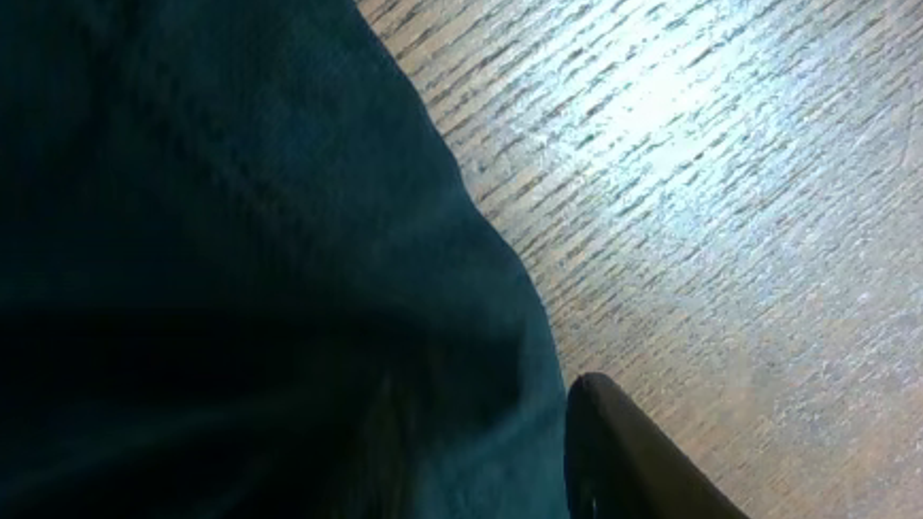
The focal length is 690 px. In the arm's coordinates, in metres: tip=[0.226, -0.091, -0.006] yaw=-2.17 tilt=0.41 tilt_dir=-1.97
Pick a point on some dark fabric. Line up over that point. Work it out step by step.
Dark fabric: at (177, 343)
Where the gripper would land: (454, 408)
Offset right in the image: about -0.035 m
Offset up in the image: about 0.020 m
Image right, in the arm's axes = (cos(yaw), sin(yaw)) = (cos(-2.17), sin(-2.17)) = (-0.564, -0.826)
Image up, in the arm's axes = (-sin(yaw), cos(yaw)) = (0.826, -0.564)
Move = offset right * image right + offset up * image up = -0.035 * (-0.564, -0.826) + 0.020 * (0.826, -0.564) = (0.036, 0.018) m
New position = tip + move = (0.226, -0.091) + (0.036, 0.018) = (0.262, -0.073) m
Distance to move = sqrt(0.036^2 + 0.018^2) = 0.040 m
Lined up to begin with (within 0.02 m)? 0.040 >= 0.02, so no
